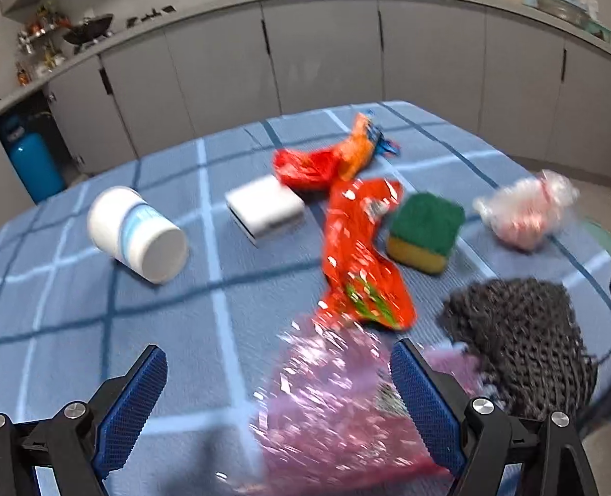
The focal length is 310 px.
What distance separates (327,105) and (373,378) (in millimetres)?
1207

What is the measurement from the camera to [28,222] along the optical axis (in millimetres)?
373

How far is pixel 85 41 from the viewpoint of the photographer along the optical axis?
1.098 m

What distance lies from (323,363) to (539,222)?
0.210 metres

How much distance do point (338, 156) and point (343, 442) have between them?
0.854 ft

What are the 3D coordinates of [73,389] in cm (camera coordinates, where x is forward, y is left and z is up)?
(17.5, 18.1, -11.1)

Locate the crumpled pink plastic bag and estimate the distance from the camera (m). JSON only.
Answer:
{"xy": [330, 420], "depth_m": 0.152}

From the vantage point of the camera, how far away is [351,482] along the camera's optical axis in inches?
5.12

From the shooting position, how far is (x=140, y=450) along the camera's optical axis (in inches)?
5.70

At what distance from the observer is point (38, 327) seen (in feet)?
0.722

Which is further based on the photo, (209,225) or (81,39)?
(81,39)

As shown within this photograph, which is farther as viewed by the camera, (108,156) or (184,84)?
(108,156)

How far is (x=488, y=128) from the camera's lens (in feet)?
3.641

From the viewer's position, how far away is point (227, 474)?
0.137 m

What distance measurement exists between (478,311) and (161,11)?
1782 mm

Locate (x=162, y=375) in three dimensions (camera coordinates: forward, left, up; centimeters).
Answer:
(9.8, 5.1, -4.6)

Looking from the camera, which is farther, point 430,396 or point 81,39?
point 81,39

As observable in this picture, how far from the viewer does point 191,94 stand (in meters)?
1.185
